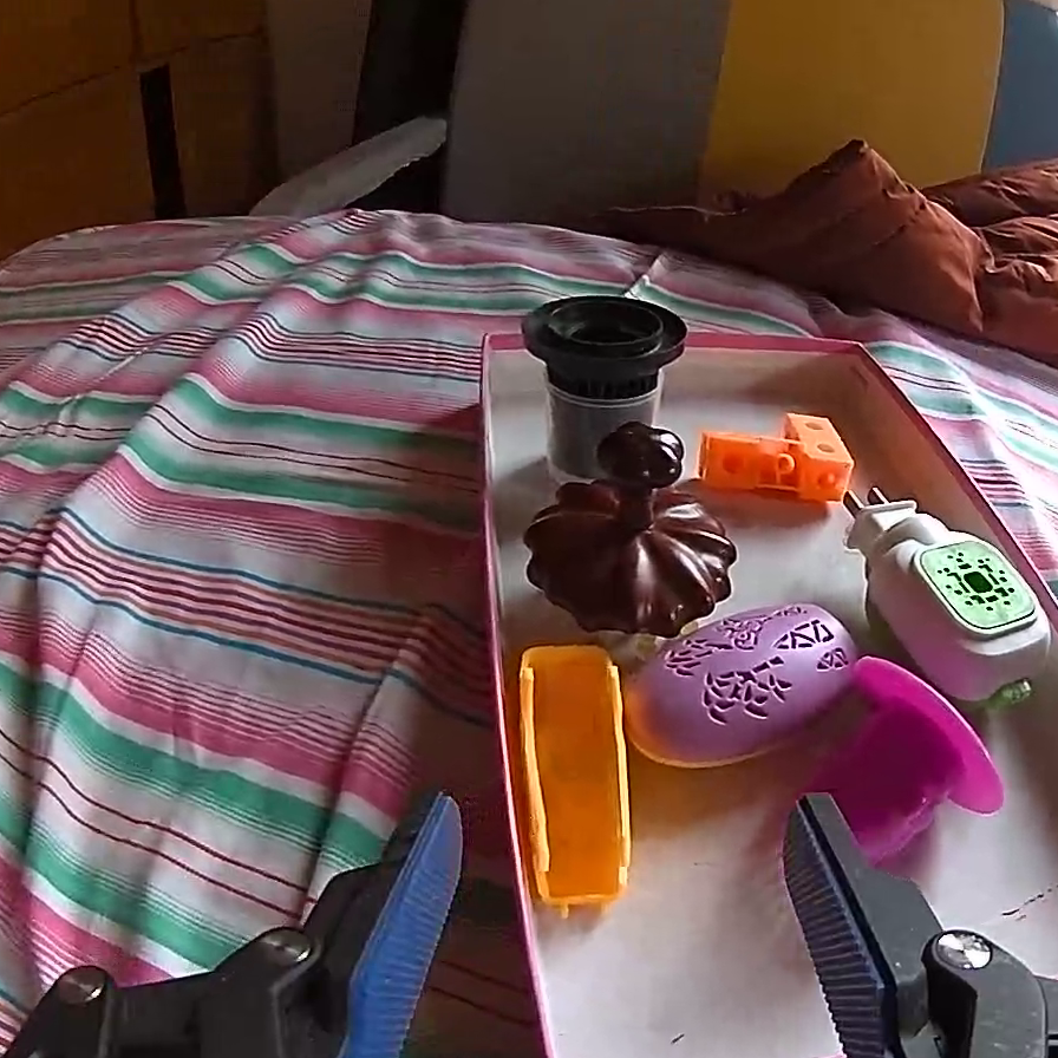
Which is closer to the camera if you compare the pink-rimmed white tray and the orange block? The pink-rimmed white tray
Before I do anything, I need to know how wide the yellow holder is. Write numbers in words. Three centimetres
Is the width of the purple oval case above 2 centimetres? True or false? True
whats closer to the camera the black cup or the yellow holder The yellow holder
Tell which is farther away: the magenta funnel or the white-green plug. The white-green plug
